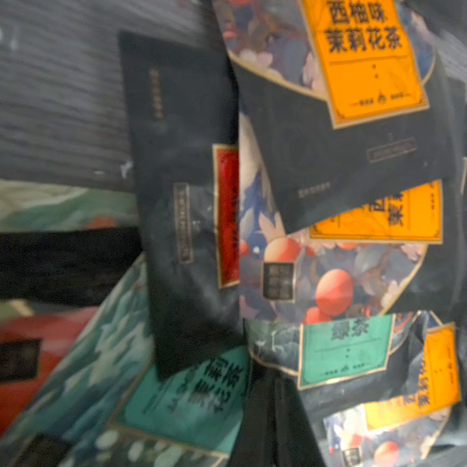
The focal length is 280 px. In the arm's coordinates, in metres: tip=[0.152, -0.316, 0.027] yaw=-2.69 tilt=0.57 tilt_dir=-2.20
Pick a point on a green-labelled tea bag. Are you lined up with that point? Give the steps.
Green-labelled tea bag: at (344, 348)
Where the gripper would land: (248, 373)
Error right in the picture ≈ 0.023 m
Error up in the picture ≈ 0.017 m
Picture right, in the arm's axes = (cos(yaw), sin(yaw)) = (cos(-2.69), sin(-2.69)) = (-0.900, -0.436)
Picture up, in the arm's axes = (-sin(yaw), cos(yaw)) = (0.436, -0.900)
Move = error right × picture right + error up × picture up = 0.023 × (-0.900, -0.436) + 0.017 × (0.436, -0.900) = (-0.013, -0.025) m
Goal = tip + move = (0.152, -0.316) + (-0.013, -0.025) = (0.139, -0.341) m
Distance to move = √((-0.013)² + (-0.025)²) = 0.028 m
Lined up (within 0.02 m)? 0.028 ≥ 0.02, so no
